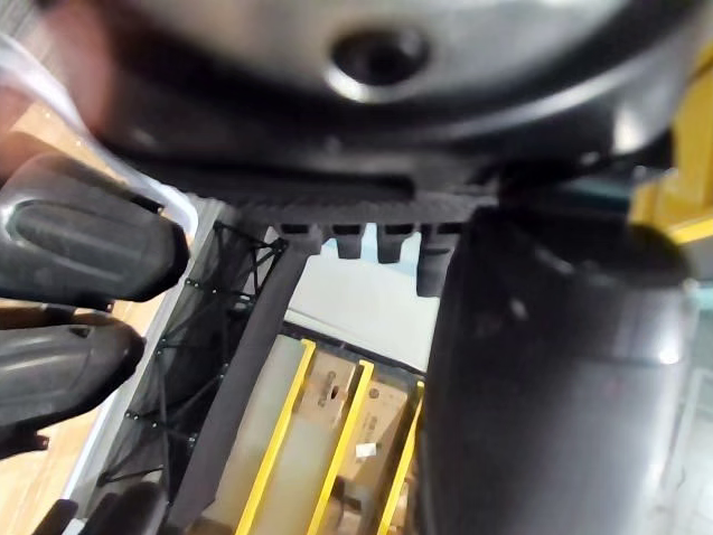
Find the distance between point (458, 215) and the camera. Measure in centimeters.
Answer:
Around 6.6 cm.
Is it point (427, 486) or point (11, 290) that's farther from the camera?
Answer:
Point (11, 290).
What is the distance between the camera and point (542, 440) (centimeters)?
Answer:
Around 4.7 cm.
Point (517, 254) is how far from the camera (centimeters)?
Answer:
Around 5.0 cm.
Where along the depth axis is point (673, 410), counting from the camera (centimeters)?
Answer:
Around 4.3 cm.
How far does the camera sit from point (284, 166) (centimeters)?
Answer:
Around 5.6 cm.
